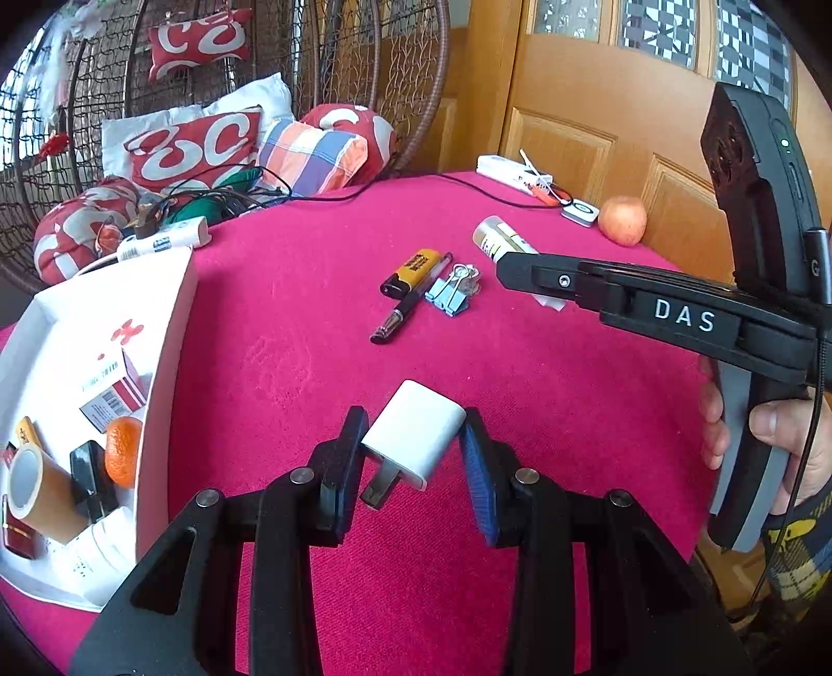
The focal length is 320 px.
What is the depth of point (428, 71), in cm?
48.7
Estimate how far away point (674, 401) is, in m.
0.21
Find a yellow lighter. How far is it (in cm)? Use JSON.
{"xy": [411, 271], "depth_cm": 28.2}
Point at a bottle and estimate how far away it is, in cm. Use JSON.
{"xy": [499, 239], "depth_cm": 15.7}
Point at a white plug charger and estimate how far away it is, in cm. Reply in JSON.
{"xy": [414, 434], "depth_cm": 9.8}
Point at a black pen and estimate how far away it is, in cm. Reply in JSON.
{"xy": [405, 306], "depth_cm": 25.4}
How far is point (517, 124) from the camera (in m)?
0.55
